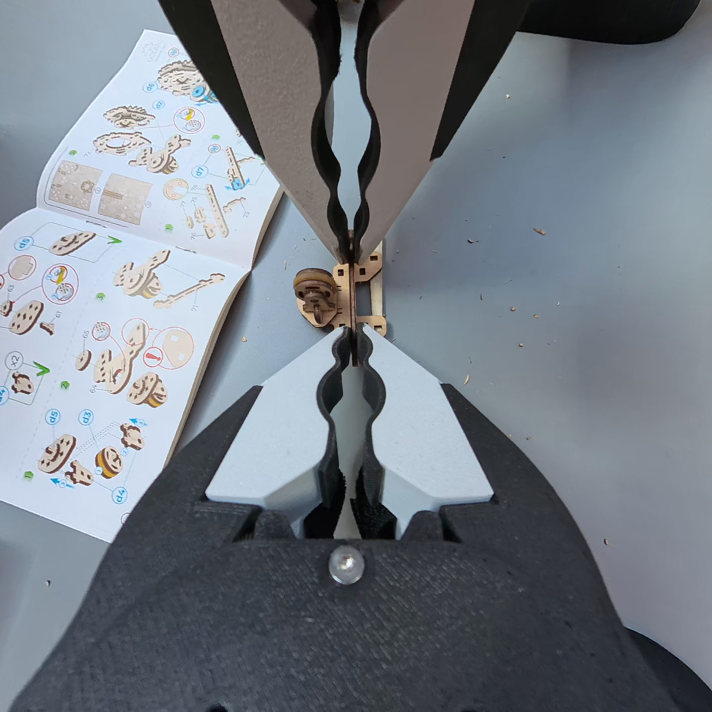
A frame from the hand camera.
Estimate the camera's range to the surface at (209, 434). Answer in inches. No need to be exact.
about 3 inches
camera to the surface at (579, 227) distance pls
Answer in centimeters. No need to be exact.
about 18 centimeters
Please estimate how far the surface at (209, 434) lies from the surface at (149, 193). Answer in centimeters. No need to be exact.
about 18 centimeters
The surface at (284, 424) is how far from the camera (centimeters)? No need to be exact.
about 8 centimeters
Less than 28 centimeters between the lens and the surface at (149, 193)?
yes
